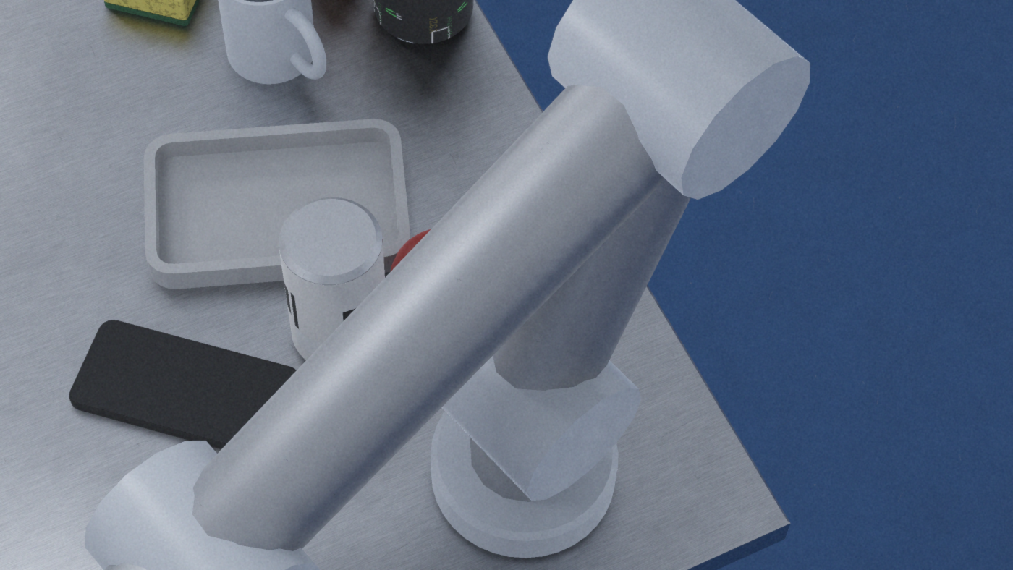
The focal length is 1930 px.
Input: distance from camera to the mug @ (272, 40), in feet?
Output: 4.6 feet
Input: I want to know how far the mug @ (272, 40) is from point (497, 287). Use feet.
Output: 1.5 feet
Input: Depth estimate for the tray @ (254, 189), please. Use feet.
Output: 4.6 feet
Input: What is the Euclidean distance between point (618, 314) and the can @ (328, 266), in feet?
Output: 0.7 feet
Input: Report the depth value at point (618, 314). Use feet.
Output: 3.6 feet
